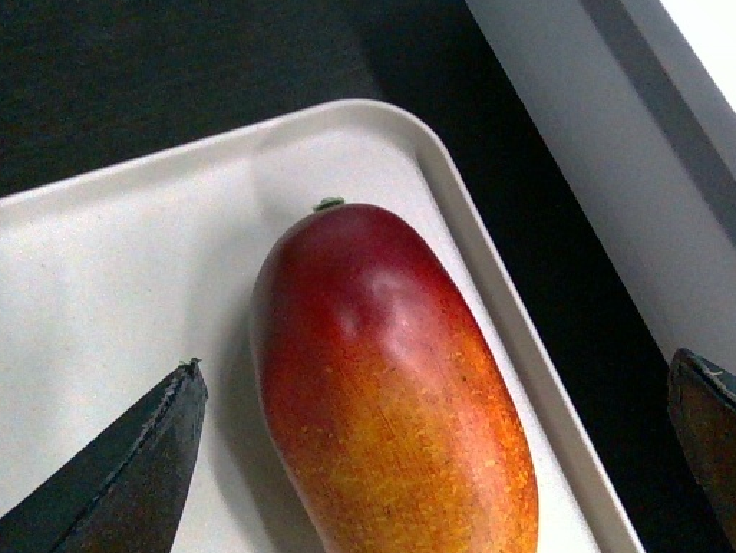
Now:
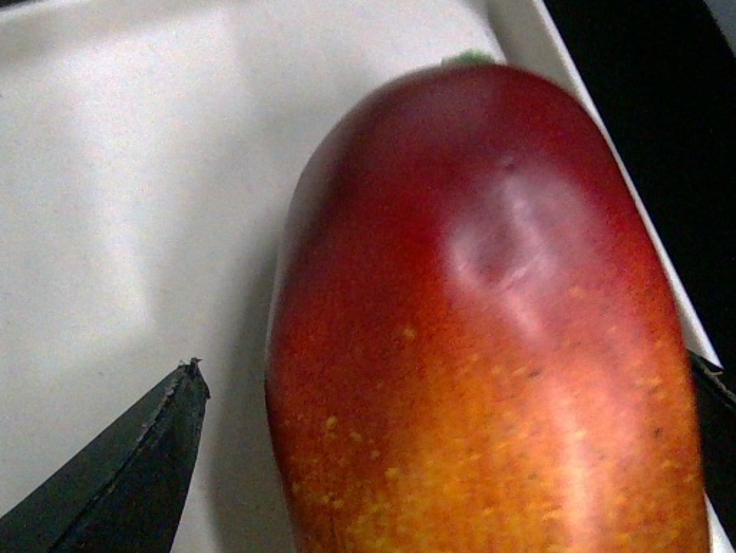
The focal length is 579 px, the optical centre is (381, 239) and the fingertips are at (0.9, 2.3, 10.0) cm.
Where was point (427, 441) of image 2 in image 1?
[352, 419]
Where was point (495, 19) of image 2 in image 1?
[421, 161]
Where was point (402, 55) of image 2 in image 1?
[360, 185]
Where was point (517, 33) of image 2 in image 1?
[434, 170]
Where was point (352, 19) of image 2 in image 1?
[329, 163]
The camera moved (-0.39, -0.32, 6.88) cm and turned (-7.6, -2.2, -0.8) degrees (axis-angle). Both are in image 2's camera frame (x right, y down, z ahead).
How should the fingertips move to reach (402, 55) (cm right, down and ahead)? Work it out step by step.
Match in image 1: (360, 185)
Lens distortion: small
Without the rotation = (360, 185) rotated by (7.6, 2.2, 0.8) degrees = (383, 106)
Parallax in y = 106 − 55 = 51 px
Pixels from centre = 106 − 239 = -133 px
Depth = (focal length × move down − pixels from centre × move ahead) ÷ parallax = (579 × (-0.32) − (-133) × 6.88) ÷ 51 = (-185.28 − (-915.04)) ÷ 51 = 729.76 ÷ 51 = 14.3 cm
Right of the camera = (x − centre x) × depth ÷ focal length = (402 − 381) × 14.3 ÷ 579 = 0.5 cm
Down from the camera = (y − centre y) × depth ÷ focal length = (55 − 239) × 14.3 ÷ 579 = -4.5 cm
Offset = (right, down, depth) − fingertips = (0.5, -4.5, 14.3) − (0.9, 2.3, 10.0) = (-0.4, -6.8, 4.3) cm
Is that point where the fingertips would close? no
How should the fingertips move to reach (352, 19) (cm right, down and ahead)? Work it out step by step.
Match in image 1: (329, 163)
Lens distortion: small
Without the rotation = (329, 163) rotated by (7.6, 2.2, 0.8) degrees = (352, 83)
Parallax in y = 83 − 19 = 64 px
Pixels from centre = 83 − 239 = -156 px
Depth = (focal length × move down − pixels from centre × move ahead) ÷ parallax = (579 × (-0.32) − (-156) × 6.88) ÷ 64 = (-185.28 − (-1073.28)) ÷ 64 = 888 ÷ 64 = 13.9 cm
Right of the camera = (x − centre x) × depth ÷ focal length = (352 − 381) × 13.9 ÷ 579 = -0.7 cm
Down from the camera = (y − centre y) × depth ÷ focal length = (19 − 239) × 13.9 ÷ 579 = -5.3 cm
Offset = (right, down, depth) − fingertips = (-0.7, -5.3, 13.9) − (0.9, 2.3, 10.0) = (-1.6, -7.6, 3.9) cm
Is that point where the fingertips would close? no
